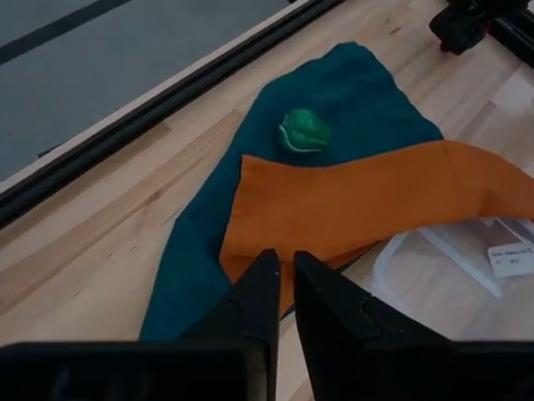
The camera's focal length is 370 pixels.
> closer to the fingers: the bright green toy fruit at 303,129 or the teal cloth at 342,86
The nearer one: the bright green toy fruit.
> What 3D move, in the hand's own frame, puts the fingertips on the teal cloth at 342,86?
Move 4.1 inches right, 1.6 inches up and 15.6 inches forward.
